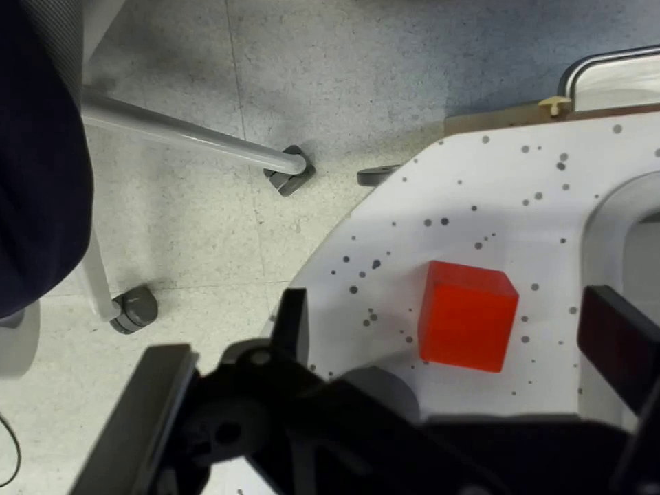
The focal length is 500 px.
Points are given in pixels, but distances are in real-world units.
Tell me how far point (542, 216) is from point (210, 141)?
1.731ft

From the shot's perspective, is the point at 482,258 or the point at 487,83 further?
the point at 487,83

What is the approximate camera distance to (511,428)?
87 millimetres

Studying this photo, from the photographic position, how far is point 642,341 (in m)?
0.116

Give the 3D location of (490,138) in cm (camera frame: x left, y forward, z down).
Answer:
(-5.8, 17.9, -3.9)

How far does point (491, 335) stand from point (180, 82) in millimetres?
740

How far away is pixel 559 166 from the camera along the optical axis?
17.6cm

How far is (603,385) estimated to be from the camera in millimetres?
185

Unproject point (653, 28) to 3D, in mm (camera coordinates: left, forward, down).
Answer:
(-446, 670, -302)

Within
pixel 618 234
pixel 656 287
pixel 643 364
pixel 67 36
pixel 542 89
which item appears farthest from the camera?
pixel 542 89

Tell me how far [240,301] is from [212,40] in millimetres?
407

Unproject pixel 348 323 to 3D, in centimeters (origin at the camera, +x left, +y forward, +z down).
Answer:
(-0.8, 20.3, 3.1)

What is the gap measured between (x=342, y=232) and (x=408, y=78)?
1.921 feet

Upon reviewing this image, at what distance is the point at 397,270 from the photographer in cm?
19.5

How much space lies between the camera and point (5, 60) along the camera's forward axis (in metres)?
0.291

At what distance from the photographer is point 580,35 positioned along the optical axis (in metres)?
0.680

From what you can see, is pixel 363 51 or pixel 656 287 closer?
pixel 656 287

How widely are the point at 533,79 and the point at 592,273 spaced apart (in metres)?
0.603

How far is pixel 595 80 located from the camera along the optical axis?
28.2 cm

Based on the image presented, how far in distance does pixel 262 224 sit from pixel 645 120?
0.678m

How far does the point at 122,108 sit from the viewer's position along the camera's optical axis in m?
0.600

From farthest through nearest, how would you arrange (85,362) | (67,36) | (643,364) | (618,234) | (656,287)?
(85,362) → (67,36) → (656,287) → (618,234) → (643,364)

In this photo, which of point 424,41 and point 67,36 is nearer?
point 67,36
